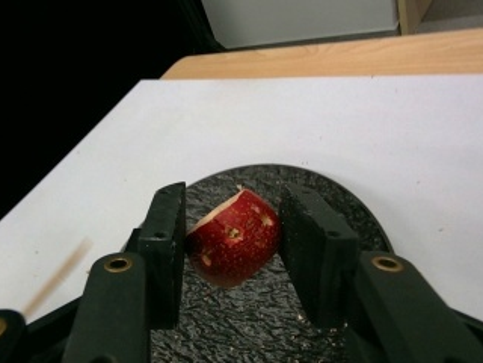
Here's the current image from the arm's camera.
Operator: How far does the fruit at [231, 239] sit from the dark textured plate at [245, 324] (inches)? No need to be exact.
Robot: 5
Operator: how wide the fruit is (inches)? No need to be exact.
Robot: 1
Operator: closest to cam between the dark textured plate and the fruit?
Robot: fruit
